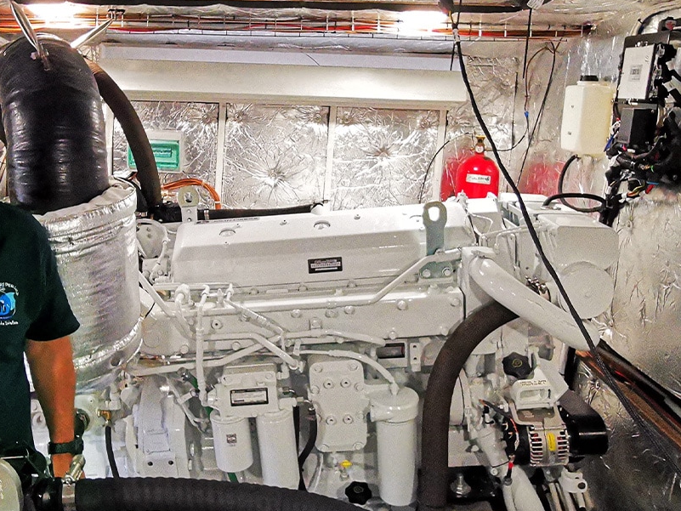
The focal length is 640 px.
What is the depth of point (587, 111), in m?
2.801
